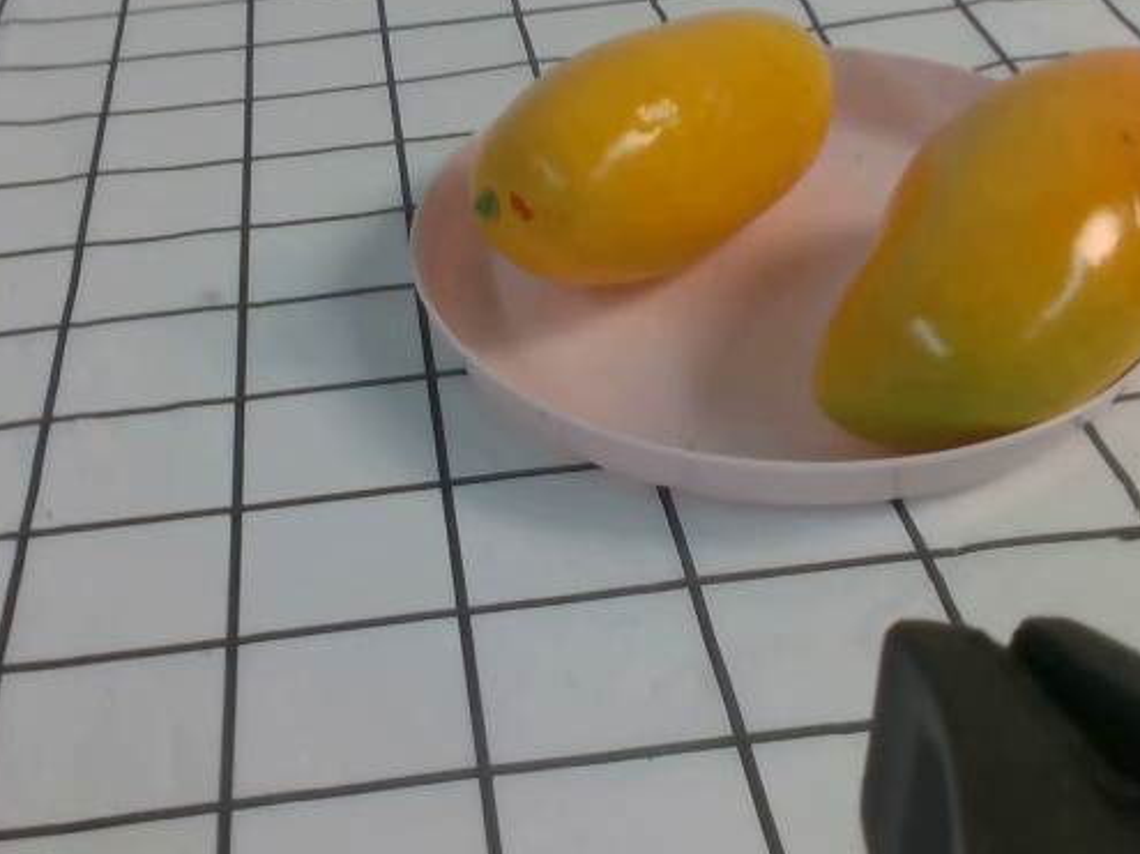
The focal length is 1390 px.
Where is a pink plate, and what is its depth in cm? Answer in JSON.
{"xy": [673, 383], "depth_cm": 33.6}
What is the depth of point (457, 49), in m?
0.49
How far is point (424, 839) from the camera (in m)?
0.25
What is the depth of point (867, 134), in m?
0.41
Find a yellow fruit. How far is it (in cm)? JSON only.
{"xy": [648, 148], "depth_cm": 31.9}
